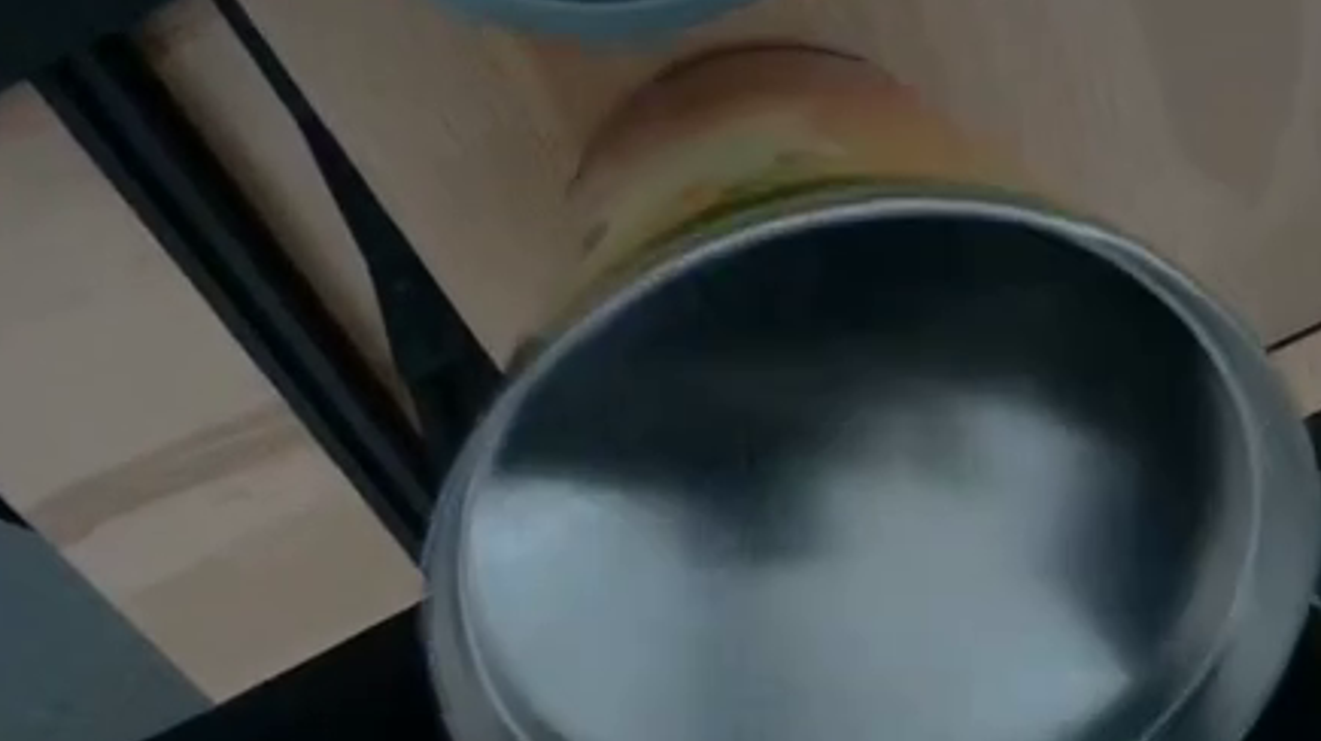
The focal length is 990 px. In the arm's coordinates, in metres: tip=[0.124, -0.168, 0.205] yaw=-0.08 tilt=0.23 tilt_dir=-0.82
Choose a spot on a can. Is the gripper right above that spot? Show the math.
Can: pixel (867, 539)
Where the gripper would land: (871, 613)
Error right in the picture ≈ -0.005 m
Error up in the picture ≈ 0.020 m
Picture right, in the arm's axes = (cos(yaw), sin(yaw)) = (cos(-0.08), sin(-0.08)) = (0.997, -0.080)
Picture up, in the arm's axes = (-sin(yaw), cos(yaw)) = (0.080, 0.997)
Move = error right × picture right + error up × picture up = -0.005 × (0.997, -0.080) + 0.020 × (0.080, 0.997) = (-0.003, 0.020) m
Target = tip + move = (0.124, -0.168) + (-0.003, 0.020) = (0.121, -0.148) m
Distance to move = √((-0.003)² + 0.020²) = 0.02022 m
Lined up (within 0.02 m)? 0.02022 ≥ 0.02, so no
